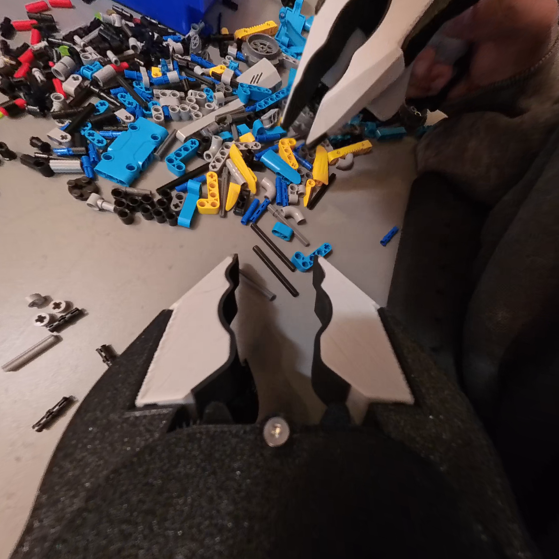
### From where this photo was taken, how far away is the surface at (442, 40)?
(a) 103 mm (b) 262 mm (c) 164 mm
c

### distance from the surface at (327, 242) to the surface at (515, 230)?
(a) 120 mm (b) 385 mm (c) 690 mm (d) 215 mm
a

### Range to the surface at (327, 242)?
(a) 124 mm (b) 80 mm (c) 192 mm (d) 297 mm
c

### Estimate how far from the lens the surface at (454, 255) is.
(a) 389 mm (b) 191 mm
b

